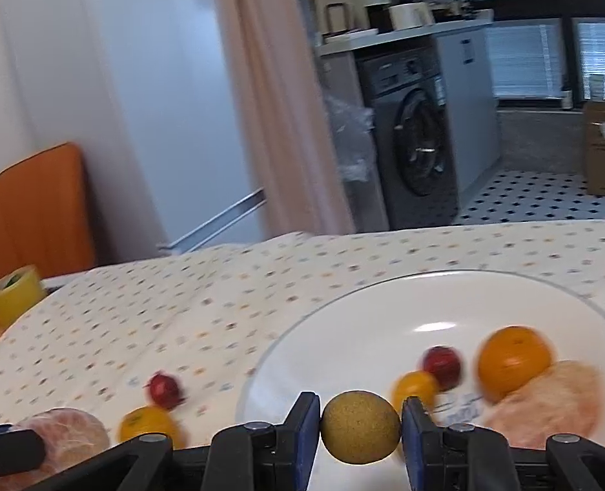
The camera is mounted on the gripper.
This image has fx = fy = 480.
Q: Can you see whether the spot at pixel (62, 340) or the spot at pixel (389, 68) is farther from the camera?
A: the spot at pixel (389, 68)
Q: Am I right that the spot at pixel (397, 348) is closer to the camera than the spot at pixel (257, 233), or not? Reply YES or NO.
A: YES
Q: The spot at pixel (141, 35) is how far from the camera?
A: about 37.7 inches
